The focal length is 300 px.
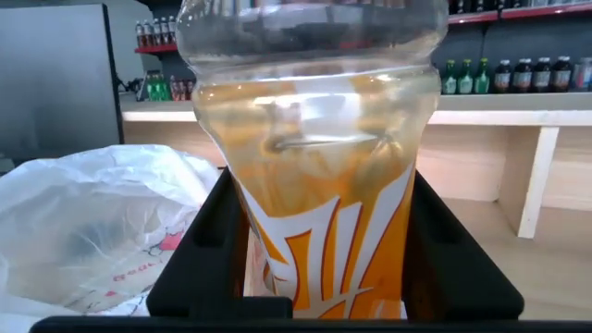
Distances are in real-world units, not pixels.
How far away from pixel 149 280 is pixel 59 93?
1.507 ft

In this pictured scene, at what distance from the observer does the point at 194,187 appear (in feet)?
1.484

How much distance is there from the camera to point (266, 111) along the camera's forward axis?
7.2cm

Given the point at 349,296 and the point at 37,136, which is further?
the point at 37,136

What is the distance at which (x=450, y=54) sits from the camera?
65.85 inches

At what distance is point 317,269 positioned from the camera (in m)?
0.085

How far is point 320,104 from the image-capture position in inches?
2.74

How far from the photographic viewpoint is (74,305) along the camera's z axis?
14.50 inches

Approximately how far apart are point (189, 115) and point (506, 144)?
52.8cm

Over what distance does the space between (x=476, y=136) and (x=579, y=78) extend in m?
1.000

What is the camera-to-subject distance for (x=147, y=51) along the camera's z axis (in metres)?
2.160

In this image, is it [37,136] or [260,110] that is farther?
[37,136]

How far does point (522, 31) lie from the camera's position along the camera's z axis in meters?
1.505

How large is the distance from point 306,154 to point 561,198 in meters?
0.579

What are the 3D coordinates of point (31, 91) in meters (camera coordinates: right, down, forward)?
(-0.531, -0.153, 0.615)

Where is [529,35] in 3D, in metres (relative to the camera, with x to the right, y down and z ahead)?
(1.179, -0.653, 1.500)

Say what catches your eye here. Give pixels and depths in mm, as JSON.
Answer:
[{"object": "bottle", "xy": [323, 176], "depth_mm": 75}]

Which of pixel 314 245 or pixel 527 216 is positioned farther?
pixel 527 216
